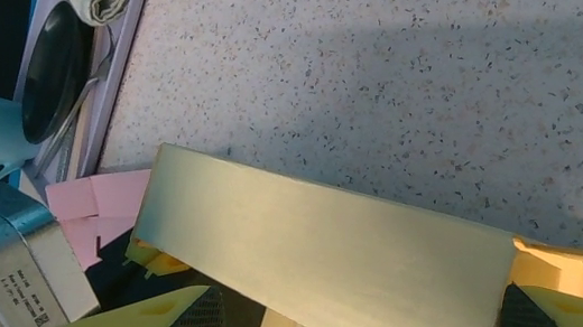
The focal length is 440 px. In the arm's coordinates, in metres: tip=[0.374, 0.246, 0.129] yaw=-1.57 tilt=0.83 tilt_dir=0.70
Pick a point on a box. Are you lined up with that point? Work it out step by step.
Box: pixel (380, 291)
Spot straight below the gripper: (404, 294)
Error right in the picture: about -0.007 m
Error up in the picture: about 0.000 m
Picture right, in the arm's axes = (cos(yaw), sin(yaw)) = (cos(-1.57), sin(-1.57)) = (0.001, -1.000)
Picture up, in the arm's axes = (-sin(yaw), cos(yaw)) = (1.000, 0.001)
Move = error right * picture right + error up * picture up = -0.007 * (0.001, -1.000) + 0.000 * (1.000, 0.001) = (0.000, 0.007) m
Target = tip + move = (0.374, 0.246) + (0.000, 0.007) = (0.374, 0.253) m
Length of the move = sqrt(0.000^2 + 0.007^2) = 0.007 m
Lined up (within 0.02 m)? 0.007 < 0.02, so yes
